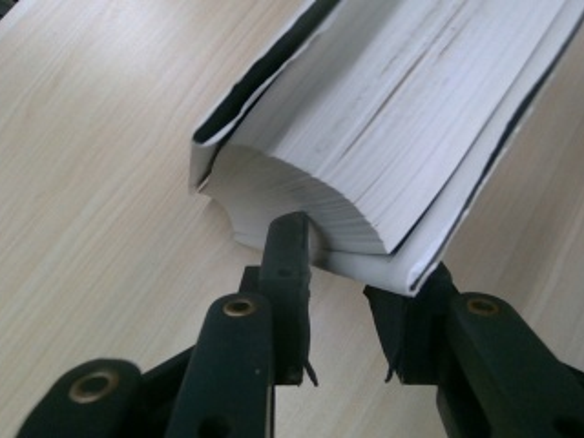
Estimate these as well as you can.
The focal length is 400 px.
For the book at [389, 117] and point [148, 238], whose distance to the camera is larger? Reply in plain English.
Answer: I'd go with point [148, 238].
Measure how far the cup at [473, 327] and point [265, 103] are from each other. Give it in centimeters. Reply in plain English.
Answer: I'd need a view that shows the cup, and this one doesn't.
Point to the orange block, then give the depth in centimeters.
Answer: I can't answer that: there isn't an orange block in the photo.
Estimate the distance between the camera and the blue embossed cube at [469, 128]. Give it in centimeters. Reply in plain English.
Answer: I can't answer that: there isn't a blue embossed cube in the photo.
